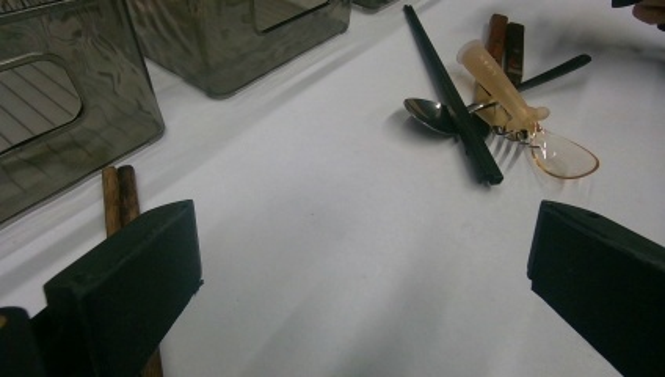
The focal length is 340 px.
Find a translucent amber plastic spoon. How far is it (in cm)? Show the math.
Position in the image: (563, 159)
Endpoints: (458, 53), (581, 175)
Apparent size = sqrt((581 - 458)**2 + (175 - 53)**2) = 173 px
Physical size ~ 11.9 cm
Distance from the camera = focal length * physical size / apparent size = 340 * 11.9 / 173 = 23.4 cm
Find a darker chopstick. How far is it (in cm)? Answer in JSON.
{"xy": [485, 168], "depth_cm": 19.5}
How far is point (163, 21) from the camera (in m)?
0.197
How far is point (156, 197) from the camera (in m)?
0.166
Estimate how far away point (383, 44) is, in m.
0.288
